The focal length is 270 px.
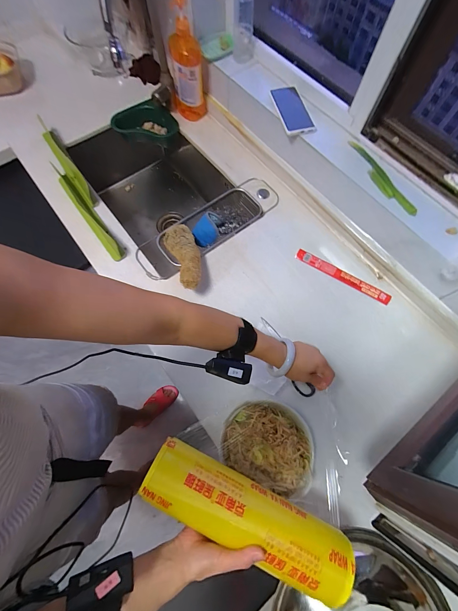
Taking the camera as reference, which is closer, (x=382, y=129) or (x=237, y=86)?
(x=382, y=129)

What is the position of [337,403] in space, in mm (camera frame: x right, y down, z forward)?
(245, 221, 610)

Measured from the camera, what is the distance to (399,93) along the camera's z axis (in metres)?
0.61

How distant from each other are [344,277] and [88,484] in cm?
70.9

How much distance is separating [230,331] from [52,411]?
351 millimetres

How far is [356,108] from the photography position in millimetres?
638

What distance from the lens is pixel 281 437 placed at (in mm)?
504

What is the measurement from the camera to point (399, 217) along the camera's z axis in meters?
0.61

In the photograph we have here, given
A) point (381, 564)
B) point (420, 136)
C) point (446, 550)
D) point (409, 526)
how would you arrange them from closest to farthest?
point (446, 550) → point (409, 526) → point (381, 564) → point (420, 136)

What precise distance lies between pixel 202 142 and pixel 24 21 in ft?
2.24

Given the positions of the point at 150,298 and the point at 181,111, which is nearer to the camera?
the point at 150,298

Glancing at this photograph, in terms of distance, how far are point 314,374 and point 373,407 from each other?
21.2 centimetres

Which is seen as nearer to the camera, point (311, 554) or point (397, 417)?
point (311, 554)

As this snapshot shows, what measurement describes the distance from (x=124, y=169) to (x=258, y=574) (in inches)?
66.14

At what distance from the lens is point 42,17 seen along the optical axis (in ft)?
2.71

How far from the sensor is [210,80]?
30.29 inches

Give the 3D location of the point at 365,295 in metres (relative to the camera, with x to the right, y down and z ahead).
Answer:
(0.340, -0.025, 0.674)

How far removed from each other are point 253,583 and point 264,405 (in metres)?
1.06

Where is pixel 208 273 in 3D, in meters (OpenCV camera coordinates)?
(-0.052, -0.082, 0.682)

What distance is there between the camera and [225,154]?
0.82m

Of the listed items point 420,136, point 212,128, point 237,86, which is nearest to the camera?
point 420,136

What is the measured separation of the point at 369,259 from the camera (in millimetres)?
704

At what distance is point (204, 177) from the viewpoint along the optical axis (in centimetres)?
99.8
